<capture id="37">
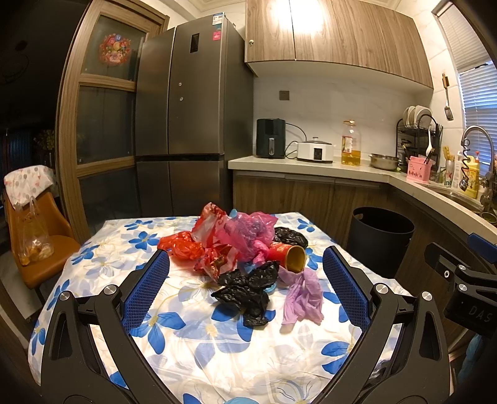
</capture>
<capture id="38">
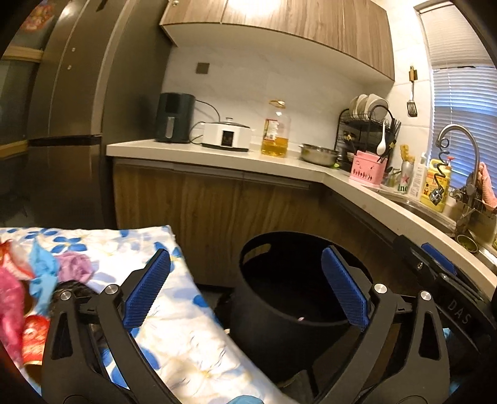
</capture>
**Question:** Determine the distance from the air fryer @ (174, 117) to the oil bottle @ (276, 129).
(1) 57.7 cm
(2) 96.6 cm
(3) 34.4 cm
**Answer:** 1

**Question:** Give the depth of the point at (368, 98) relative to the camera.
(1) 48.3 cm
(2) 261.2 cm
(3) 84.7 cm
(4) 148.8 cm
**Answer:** 3

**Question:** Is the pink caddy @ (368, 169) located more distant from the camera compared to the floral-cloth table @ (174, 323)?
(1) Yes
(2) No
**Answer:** 1

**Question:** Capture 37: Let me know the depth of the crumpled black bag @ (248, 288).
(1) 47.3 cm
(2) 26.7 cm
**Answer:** 2

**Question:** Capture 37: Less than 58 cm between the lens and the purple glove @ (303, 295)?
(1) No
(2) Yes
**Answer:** 2

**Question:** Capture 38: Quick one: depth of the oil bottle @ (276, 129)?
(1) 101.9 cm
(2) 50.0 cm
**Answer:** 1

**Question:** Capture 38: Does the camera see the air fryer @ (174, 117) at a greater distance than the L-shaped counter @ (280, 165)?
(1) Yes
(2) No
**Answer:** 1

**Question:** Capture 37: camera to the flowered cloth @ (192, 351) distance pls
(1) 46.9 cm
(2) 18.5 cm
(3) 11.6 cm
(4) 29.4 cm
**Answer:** 2

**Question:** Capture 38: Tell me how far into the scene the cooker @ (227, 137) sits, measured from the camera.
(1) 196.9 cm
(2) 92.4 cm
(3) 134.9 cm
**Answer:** 2

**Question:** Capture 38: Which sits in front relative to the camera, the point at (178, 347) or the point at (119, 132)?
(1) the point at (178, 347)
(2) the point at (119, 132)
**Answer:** 1

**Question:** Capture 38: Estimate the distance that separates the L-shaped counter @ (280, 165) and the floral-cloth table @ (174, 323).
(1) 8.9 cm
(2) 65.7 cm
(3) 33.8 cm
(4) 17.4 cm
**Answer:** 2

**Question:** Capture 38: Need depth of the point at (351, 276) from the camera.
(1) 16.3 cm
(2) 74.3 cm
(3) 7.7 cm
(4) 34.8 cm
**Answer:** 3

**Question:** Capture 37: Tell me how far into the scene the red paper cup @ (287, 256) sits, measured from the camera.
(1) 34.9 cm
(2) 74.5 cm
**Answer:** 1

